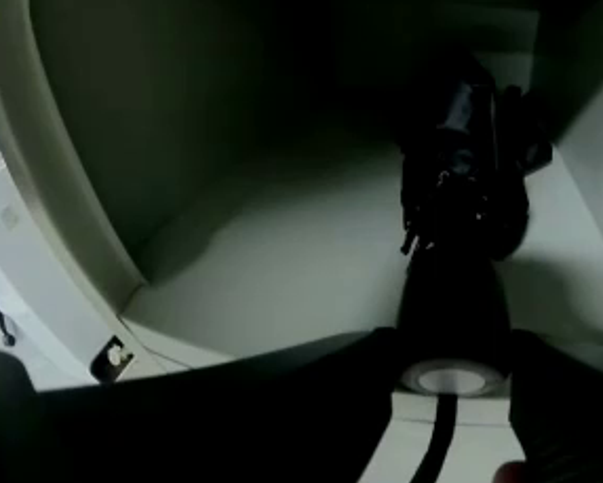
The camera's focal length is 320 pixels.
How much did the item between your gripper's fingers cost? Can't tell from the photo.
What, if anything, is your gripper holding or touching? It is holding what looks like a folded black umbrella by its handle.
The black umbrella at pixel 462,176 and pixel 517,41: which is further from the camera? pixel 517,41
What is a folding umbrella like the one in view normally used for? It is normally used to keep someone dry in the rain.
